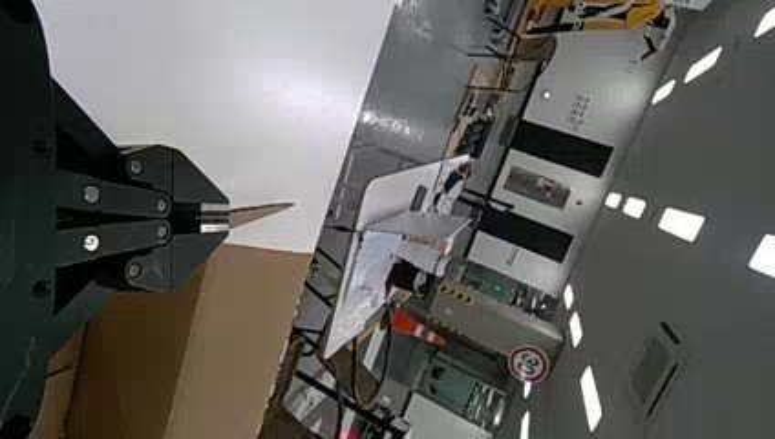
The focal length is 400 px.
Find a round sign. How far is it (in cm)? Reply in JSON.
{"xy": [529, 361], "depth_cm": 463.6}
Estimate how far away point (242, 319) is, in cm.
28.3
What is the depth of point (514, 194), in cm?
1006.0
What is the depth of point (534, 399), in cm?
795.4
